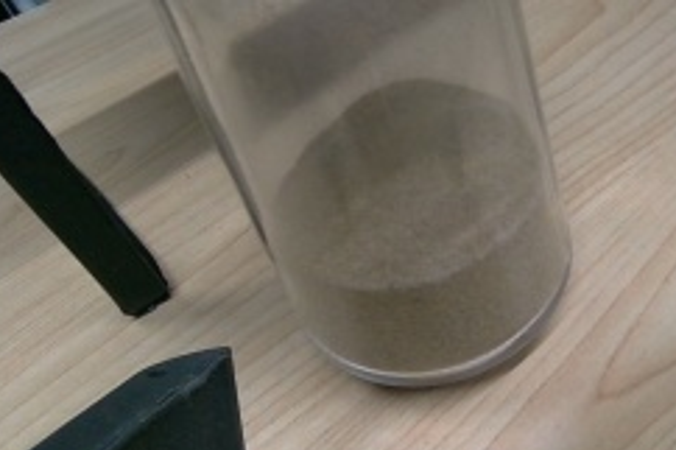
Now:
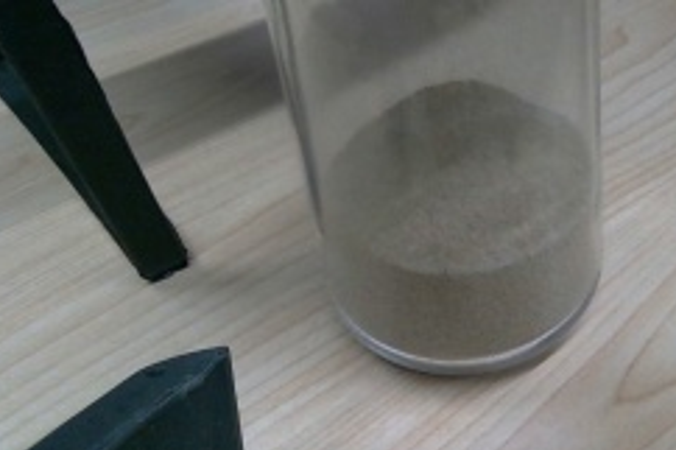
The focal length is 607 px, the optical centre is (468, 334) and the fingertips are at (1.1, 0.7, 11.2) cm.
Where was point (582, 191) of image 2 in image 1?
[532, 183]
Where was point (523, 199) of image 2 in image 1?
[471, 200]
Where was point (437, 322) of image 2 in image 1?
[395, 337]
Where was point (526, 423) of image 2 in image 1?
[504, 429]
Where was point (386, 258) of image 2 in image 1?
[331, 279]
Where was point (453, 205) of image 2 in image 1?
[399, 215]
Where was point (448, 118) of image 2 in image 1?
[392, 123]
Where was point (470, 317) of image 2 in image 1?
[428, 328]
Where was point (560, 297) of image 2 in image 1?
[521, 297]
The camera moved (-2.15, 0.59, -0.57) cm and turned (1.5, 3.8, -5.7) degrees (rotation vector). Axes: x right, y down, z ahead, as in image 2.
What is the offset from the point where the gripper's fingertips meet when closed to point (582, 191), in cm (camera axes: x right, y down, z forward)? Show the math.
Same point in image 1: (532, 183)
Lens distortion: small
Corrected for the turn = (532, 183) rotated by (-1.5, -3.8, 5.7) degrees = (505, 206)
Shift in x = 505 - 582 = -77 px
Pixels from centre = 505 - 468 = 37 px
Depth = (focal length * move right - pixels from centre * move ahead) / shift = (607 * (-2.15) - 37 * (-0.57)) / (-77) = (-1305.05 - (-21.09)) / (-77) = -1283.96 / (-77) = 16.7 cm
Right of the camera = (x - centre x) * depth / focal length = (582 - 468) * 16.7 / 607 = 3.1 cm
Down from the camera = (y - centre y) * depth / focal length = (191 - 334) * 16.7 / 607 = -3.9 cm
From the fingertips = (right, down, depth) - fingertips = (3.1, -3.9, 16.7) - (1.1, 0.7, 11.2) = (2.0, -4.6, 5.5) cm
Between the fingers? no
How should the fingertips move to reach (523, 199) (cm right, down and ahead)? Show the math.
Same point in image 1: (471, 200)
Lens distortion: small
Corrected for the turn = (471, 200) rotated by (-1.5, -3.8, 5.7) degrees = (443, 215)
Shift in x = 443 - 523 = -80 px
Pixels from centre = 443 - 468 = -25 px
Depth = (focal length * move right - pixels from centre * move ahead) / shift = (607 * (-2.15) - (-25) * (-0.57)) / (-80) = (-1305.05 - 14.25) / (-80) = -1319.3 / (-80) = 16.5 cm
Right of the camera = (x - centre x) * depth / focal length = (523 - 468) * 16.5 / 607 = 1.5 cm
Down from the camera = (y - centre y) * depth / focal length = (199 - 334) * 16.5 / 607 = -3.7 cm
From the fingertips = (right, down, depth) - fingertips = (1.5, -3.7, 16.5) - (1.1, 0.7, 11.2) = (0.4, -4.4, 5.3) cm
Between the fingers? no
